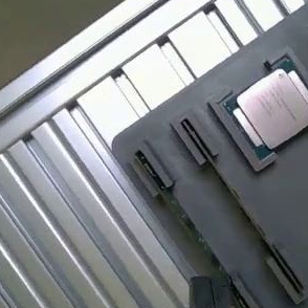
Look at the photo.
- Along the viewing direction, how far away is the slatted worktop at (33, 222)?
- ~0.306 m
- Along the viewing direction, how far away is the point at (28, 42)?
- ~1.151 m
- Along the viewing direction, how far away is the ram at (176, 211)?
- ~0.268 m
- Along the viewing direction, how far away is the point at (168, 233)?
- ~0.295 m
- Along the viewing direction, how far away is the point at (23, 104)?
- ~0.310 m
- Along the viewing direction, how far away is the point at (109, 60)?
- ~0.301 m
